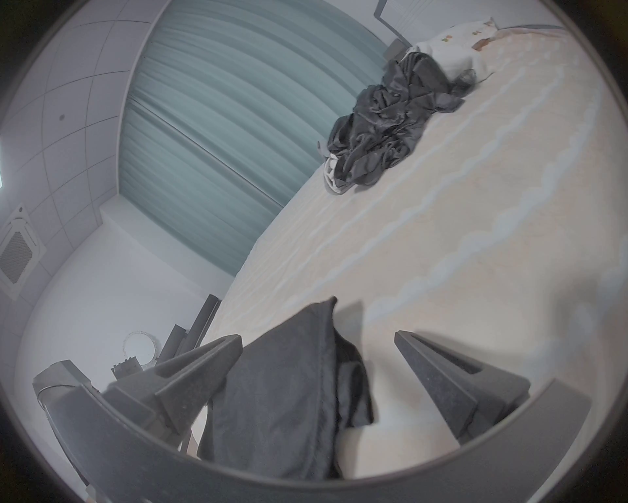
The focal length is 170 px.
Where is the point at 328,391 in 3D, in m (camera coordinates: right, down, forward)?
(0.010, 0.095, 0.096)

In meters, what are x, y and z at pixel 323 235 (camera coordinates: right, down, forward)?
(0.018, -0.029, 0.306)

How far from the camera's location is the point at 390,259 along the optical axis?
0.480 feet

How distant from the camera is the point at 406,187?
0.604 ft

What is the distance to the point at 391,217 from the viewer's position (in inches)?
7.02

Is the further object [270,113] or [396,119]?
[270,113]

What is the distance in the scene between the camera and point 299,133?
1249mm

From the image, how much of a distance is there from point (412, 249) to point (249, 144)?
1.689m

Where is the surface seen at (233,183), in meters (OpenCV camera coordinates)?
(-0.838, -0.715, 1.601)

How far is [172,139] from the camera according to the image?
4.143 ft

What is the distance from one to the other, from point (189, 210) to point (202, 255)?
815 millimetres

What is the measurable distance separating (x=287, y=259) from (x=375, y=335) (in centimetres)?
32.0

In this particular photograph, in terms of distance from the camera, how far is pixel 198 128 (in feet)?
4.001

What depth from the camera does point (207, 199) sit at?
1744 mm

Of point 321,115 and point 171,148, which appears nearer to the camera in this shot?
point 321,115

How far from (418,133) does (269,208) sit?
1.697m

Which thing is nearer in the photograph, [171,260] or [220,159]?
[220,159]

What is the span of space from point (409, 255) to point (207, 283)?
2840 millimetres

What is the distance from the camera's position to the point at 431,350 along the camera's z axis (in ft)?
0.204

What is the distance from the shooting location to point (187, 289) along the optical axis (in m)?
2.125

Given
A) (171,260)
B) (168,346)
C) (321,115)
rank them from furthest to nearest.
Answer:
1. (171,260)
2. (168,346)
3. (321,115)

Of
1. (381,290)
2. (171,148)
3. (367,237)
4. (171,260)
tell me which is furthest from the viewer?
(171,260)

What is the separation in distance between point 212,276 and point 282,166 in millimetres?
2004
